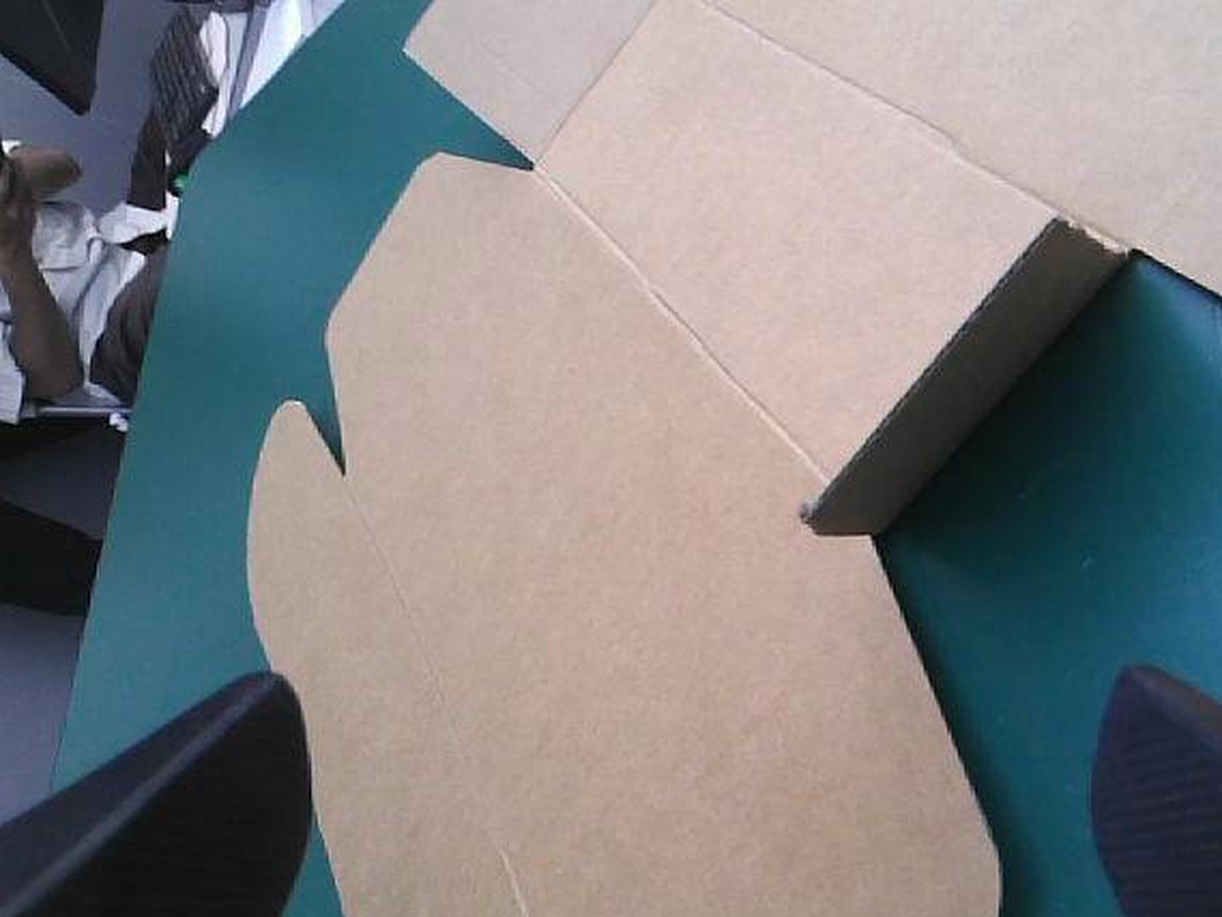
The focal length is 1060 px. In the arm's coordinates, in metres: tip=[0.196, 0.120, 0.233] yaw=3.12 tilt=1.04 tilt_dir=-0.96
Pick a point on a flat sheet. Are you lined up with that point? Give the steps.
Flat sheet: pixel (645, 647)
Spot straight below the gripper: (1204, 838)
Offset right in the image ≈ -0.167 m
Offset up in the image ≈ 0.065 m
Image right, in the arm's axes = (cos(yaw), sin(yaw)) = (cos(3.12), sin(3.12)) = (-1.000, 0.022)
Image up, in the arm's axes = (-sin(yaw), cos(yaw)) = (-0.022, -1.000)
Move = offset right * image right + offset up * image up = -0.167 * (-1.000, 0.022) + 0.065 * (-0.022, -1.000) = (0.166, -0.069) m
Target = tip + move = (0.196, 0.120) + (0.166, -0.069) = (0.362, 0.051) m
Distance to move = sqrt(0.166^2 + (-0.069)^2) = 0.180 m
Lined up (within 0.02 m)? 0.180 >= 0.02, so no
